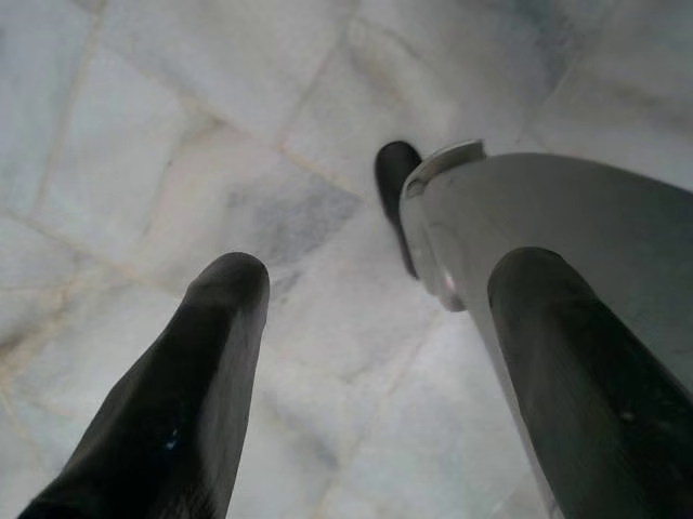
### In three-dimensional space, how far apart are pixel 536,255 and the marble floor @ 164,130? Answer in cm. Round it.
56 cm.

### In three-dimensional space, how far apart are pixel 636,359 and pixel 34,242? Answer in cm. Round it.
72 cm.

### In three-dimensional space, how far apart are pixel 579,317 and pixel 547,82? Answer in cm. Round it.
59 cm.

